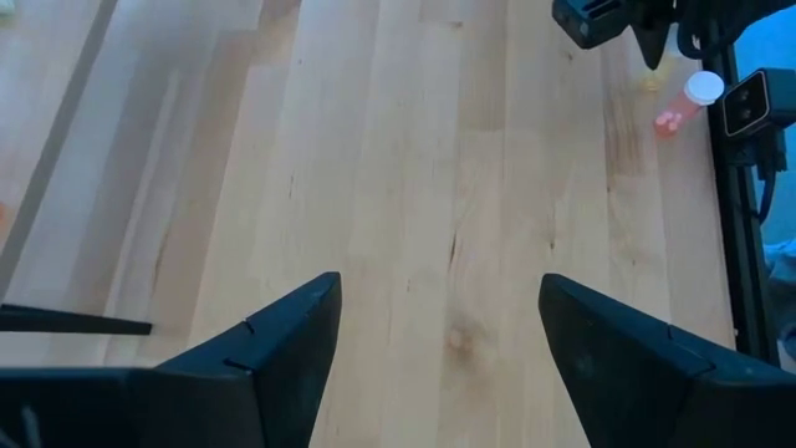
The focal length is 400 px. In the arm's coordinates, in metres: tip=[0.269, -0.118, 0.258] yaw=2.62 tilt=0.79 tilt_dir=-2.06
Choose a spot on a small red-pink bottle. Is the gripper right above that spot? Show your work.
Small red-pink bottle: pixel (703, 88)
Where the gripper would land: (425, 381)
Gap right in the picture ≈ 0.231 m
Gap up in the picture ≈ 0.211 m
Picture right, in the arm's axes = (cos(yaw), sin(yaw)) = (cos(2.62), sin(2.62)) = (-0.867, 0.498)
Picture up, in the arm's axes = (-sin(yaw), cos(yaw)) = (-0.498, -0.867)
Move = gap right · picture right + gap up · picture up = 0.231 · (-0.867, 0.498) + 0.211 · (-0.498, -0.867) = (-0.305, -0.068) m
Goal = tip + move = (0.269, -0.118) + (-0.305, -0.068) = (-0.036, -0.186) m
Distance to move = √((-0.305)² + (-0.068)²) = 0.312 m
Lined up (within 0.02 m)? 0.312 ≥ 0.02, so no
